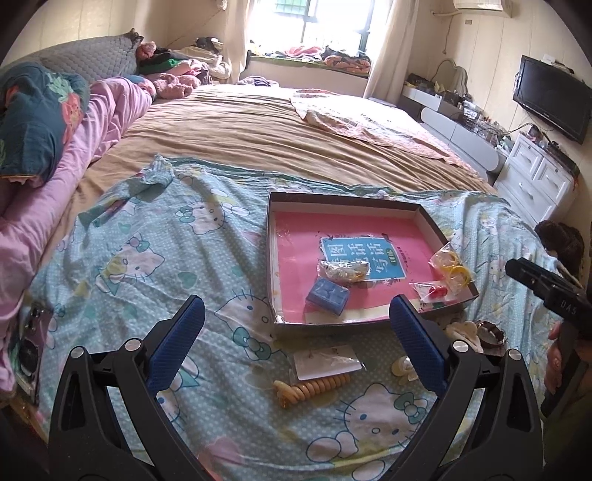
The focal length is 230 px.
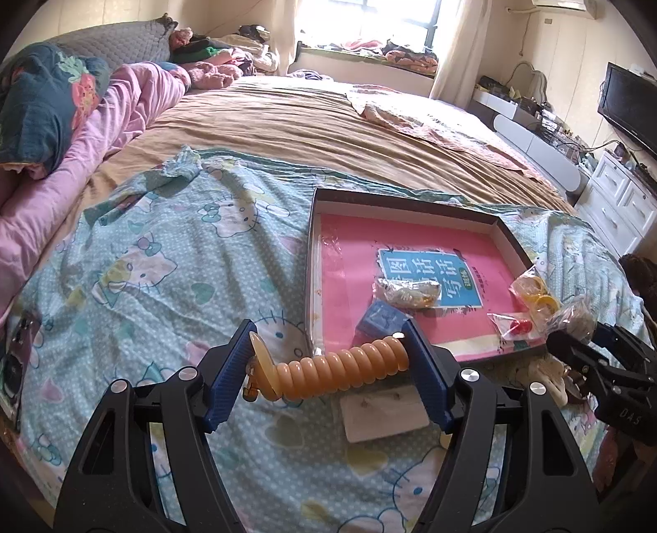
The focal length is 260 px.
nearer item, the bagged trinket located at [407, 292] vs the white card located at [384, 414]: The white card.
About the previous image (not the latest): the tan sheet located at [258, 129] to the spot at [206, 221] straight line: 45 cm.
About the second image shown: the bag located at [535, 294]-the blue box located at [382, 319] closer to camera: The blue box.
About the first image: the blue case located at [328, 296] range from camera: 24 cm.
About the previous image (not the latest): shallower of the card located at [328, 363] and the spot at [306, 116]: The card located at [328, 363].
